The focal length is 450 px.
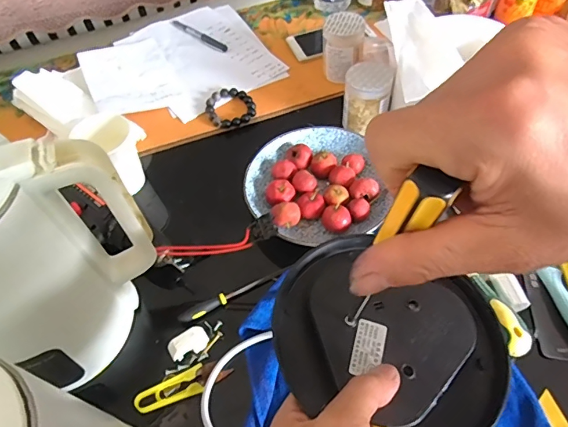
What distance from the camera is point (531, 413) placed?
391 millimetres

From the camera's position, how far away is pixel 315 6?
781 millimetres

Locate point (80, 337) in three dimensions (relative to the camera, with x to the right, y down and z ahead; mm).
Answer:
(-187, 115, 413)

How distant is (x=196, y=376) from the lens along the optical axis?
1.425ft

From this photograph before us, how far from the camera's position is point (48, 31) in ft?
3.764

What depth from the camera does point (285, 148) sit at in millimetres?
580

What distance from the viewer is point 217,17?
31.14 inches

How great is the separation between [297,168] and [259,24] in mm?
352

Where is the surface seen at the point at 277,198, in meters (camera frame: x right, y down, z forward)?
(-0.008, -0.017, 0.515)

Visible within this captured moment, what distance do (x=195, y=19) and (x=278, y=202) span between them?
445 mm

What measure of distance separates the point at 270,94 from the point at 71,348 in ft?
1.415

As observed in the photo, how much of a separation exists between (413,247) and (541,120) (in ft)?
0.203

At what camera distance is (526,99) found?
137 mm

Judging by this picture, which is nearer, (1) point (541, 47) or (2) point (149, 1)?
(1) point (541, 47)

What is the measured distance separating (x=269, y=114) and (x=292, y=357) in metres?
0.419

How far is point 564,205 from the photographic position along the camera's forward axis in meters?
0.146

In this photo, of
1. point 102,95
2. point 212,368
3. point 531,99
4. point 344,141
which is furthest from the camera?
point 102,95

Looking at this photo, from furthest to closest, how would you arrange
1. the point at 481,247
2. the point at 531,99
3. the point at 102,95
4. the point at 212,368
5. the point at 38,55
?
the point at 38,55, the point at 102,95, the point at 212,368, the point at 481,247, the point at 531,99

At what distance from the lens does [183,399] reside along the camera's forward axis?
0.422 metres

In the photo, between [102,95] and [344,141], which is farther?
[102,95]

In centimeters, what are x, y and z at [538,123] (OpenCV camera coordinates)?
(7.7, -2.7, 13.7)

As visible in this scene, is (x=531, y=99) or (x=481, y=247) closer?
(x=531, y=99)

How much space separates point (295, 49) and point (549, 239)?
626 millimetres
